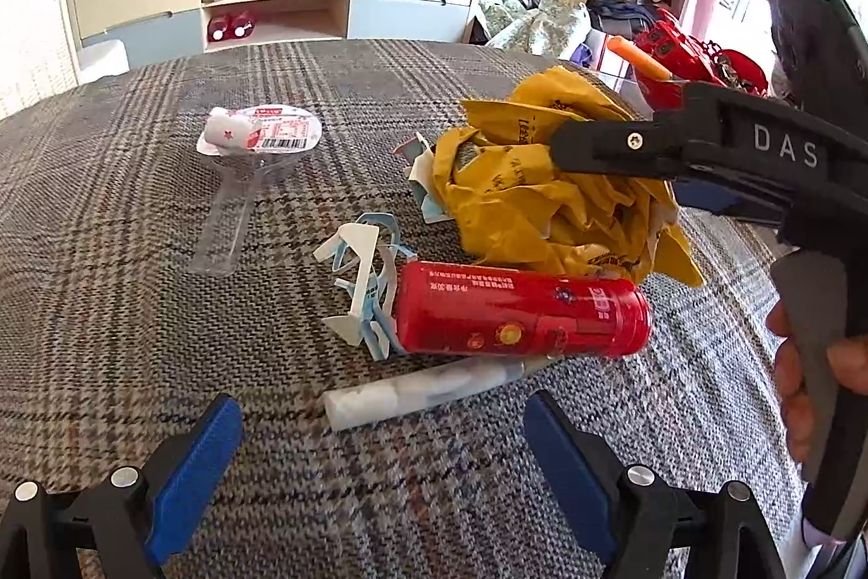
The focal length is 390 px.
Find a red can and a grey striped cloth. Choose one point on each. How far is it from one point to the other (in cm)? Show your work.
Red can: at (449, 310), depth ≈ 10.9 cm
Grey striped cloth: at (396, 562), depth ≈ 9.8 cm
Gap across the image ≈ 7.8 cm
Depth gap = 10.9 − 9.8 = 1.1 cm
Distance = √(gap across the image² + depth gap²) = √(7.8² + 1.1²) = 7.9 cm
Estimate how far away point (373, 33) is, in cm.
118.5
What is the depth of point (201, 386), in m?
0.124
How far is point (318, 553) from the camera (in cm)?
9.6
